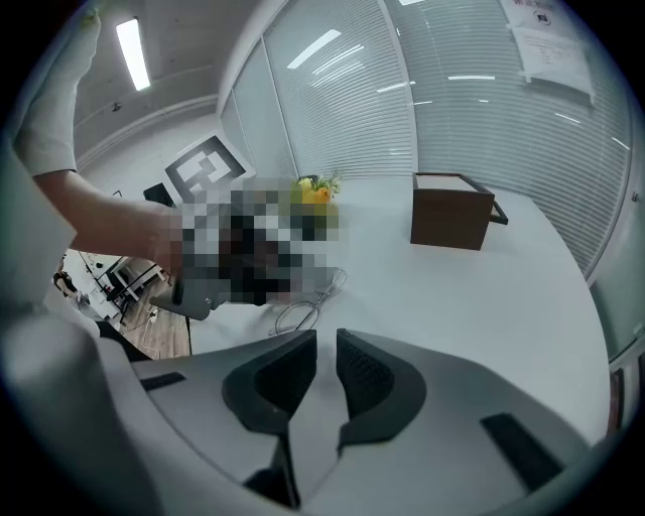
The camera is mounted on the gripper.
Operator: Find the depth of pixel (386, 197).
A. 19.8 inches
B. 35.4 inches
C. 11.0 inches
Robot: A
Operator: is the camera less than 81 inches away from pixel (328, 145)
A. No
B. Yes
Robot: B
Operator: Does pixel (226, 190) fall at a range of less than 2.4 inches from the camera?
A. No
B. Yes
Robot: A
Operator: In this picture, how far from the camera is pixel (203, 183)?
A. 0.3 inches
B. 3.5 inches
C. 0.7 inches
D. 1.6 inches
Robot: B
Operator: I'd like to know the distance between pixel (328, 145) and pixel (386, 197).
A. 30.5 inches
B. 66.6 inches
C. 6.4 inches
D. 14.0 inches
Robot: A
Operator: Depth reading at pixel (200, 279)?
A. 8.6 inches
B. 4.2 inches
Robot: B
